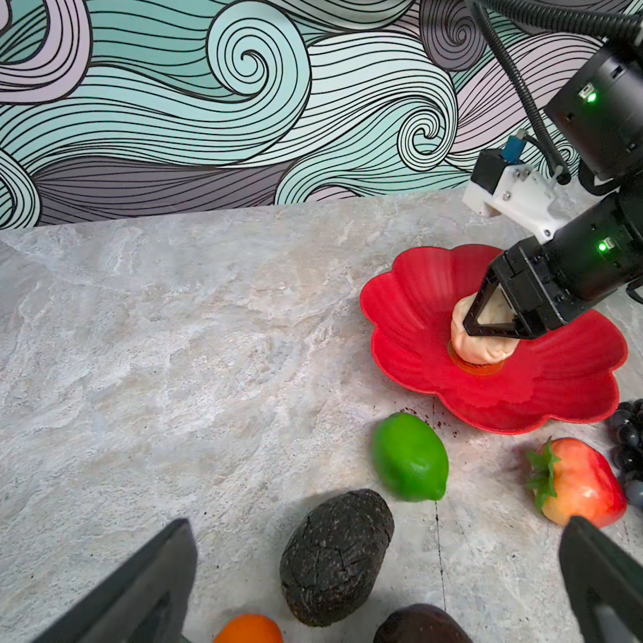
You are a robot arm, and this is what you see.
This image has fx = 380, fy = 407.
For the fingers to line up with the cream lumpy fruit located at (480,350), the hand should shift 10.1 cm right.
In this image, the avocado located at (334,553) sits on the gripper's left.
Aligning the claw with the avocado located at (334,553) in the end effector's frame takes 2.2 cm left and 11.7 cm down.
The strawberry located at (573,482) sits 22.2 cm from the gripper's fingertips.
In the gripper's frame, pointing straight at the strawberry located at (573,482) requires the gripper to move down.
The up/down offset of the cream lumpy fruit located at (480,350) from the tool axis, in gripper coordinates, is 9.9 cm down.
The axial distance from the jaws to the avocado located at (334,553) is 7.2 cm.
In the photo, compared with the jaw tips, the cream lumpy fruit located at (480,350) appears higher.
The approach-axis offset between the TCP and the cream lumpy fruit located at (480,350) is 24.3 cm.
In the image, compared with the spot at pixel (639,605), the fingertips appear higher.
